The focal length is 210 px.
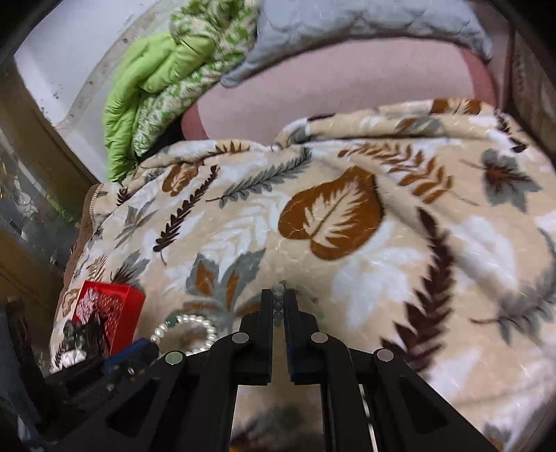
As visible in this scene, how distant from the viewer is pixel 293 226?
0.260 m

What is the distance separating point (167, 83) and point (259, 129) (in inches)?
10.99

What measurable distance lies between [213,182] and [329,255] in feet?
0.923

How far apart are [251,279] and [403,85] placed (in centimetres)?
43.9

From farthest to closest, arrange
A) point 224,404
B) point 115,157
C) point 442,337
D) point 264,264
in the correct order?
point 115,157, point 264,264, point 442,337, point 224,404

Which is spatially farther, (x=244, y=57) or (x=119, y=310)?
(x=244, y=57)

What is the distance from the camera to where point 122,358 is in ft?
0.407

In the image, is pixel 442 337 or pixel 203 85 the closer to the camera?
pixel 442 337

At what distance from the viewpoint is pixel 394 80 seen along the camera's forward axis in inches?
10.73

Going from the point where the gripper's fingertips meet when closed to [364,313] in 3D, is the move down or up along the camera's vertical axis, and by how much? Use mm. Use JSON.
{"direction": "down", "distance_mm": 30}

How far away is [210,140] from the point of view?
43.0cm

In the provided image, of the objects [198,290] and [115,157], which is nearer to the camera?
[198,290]

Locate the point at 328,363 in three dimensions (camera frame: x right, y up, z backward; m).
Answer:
(0.018, -0.042, -0.062)

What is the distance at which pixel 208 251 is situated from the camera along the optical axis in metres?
0.290

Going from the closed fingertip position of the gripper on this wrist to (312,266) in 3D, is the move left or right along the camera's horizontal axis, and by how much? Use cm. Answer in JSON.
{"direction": "right", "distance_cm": 3.8}

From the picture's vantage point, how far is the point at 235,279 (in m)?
0.247

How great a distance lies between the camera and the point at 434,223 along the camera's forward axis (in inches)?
6.38

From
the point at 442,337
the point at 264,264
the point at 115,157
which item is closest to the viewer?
the point at 442,337

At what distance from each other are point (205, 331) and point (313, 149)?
307 millimetres

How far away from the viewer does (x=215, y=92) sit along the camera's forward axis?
0.383 metres

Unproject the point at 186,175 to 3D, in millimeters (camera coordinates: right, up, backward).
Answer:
(-210, 153, -462)

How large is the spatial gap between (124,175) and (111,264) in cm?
35.9

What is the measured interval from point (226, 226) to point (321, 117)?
0.264 m

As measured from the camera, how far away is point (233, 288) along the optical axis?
0.790 ft

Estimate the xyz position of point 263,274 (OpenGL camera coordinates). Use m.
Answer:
(-0.013, -0.039, -0.236)

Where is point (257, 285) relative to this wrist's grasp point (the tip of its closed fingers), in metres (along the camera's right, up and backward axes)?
(-0.020, -0.014, -0.102)

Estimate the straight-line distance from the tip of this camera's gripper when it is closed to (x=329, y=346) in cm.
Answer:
6.2
